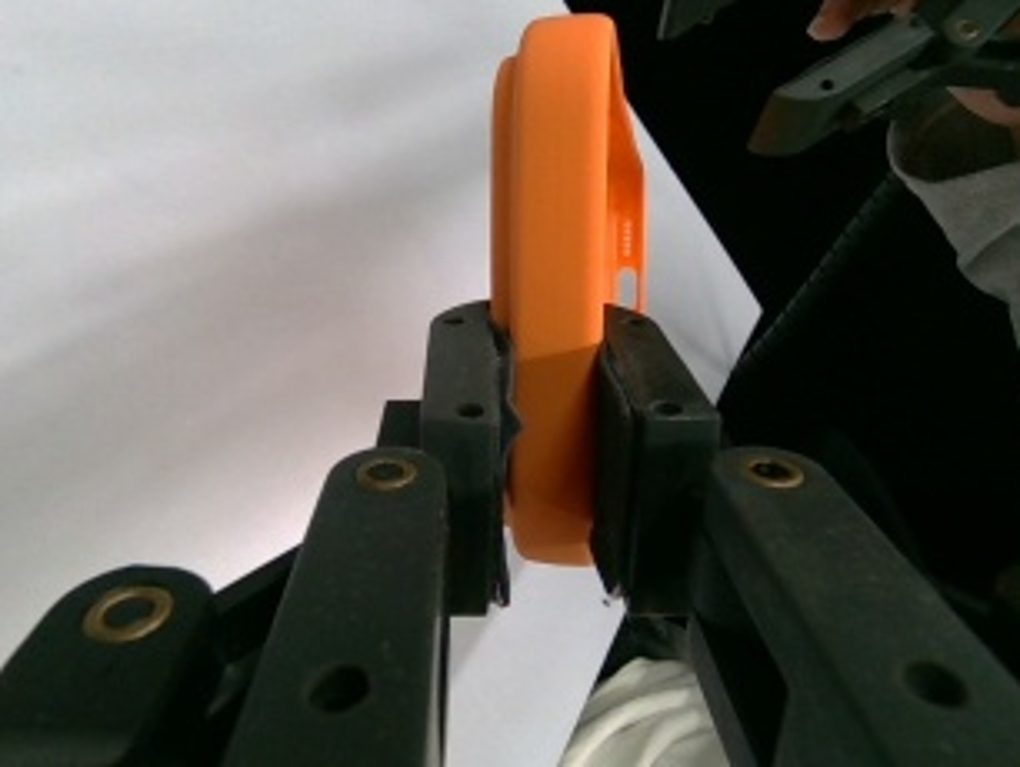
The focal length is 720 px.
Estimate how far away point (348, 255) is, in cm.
25.1
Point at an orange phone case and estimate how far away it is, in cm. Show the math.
Location: (568, 178)
Edge pixels: (566, 18), (566, 561)
Size in pixels = 561 - 18 = 543 px
Real size ≈ 7.6 cm
Distance = focal length × real size / size in pixels = 720 × 7.6 / 543 = 10.1 cm
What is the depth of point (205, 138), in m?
0.225
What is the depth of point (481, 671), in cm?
22.3
